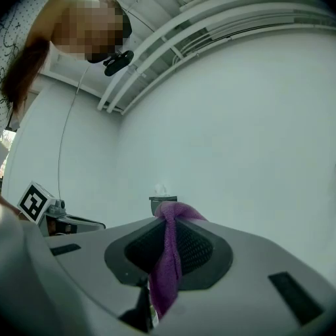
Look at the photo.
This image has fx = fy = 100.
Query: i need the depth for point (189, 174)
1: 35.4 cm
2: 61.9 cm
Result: 2
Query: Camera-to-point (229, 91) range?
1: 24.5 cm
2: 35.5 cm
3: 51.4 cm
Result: 3
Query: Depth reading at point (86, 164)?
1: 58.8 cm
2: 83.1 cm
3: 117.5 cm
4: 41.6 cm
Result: 3
